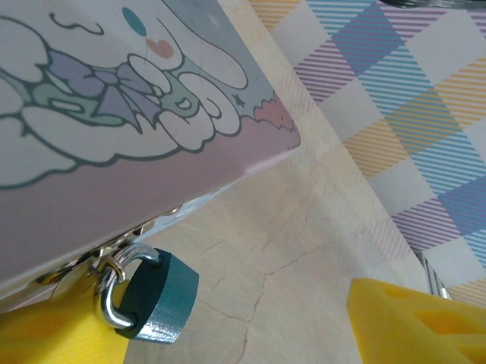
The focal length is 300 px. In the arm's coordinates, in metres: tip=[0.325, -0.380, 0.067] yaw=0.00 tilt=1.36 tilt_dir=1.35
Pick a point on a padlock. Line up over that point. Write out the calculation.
Padlock: pixel (154, 310)
Spot straight below the gripper: (154, 334)
Offset right in the picture: about -0.025 m
Offset up in the picture: about -0.010 m (measured parallel to the ground, though from here the point appears above the landing spot)
Picture right, in the arm's axes = (cos(yaw), sin(yaw)) = (cos(0.00), sin(0.00)) = (1.000, 0.000)
Picture up, in the arm's axes = (-sin(yaw), cos(yaw)) = (0.000, 1.000)
Move = offset right * picture right + offset up * picture up = -0.025 * (1.000, 0.000) + (-0.010) * (0.000, 1.000) = (-0.025, -0.010) m
Target = tip + move = (0.325, -0.380) + (-0.025, -0.010) = (0.300, -0.390) m
Length of the move = sqrt((-0.025)^2 + (-0.010)^2) = 0.027 m
Already lined up (within 0.02 m)? 0.027 >= 0.02, so no
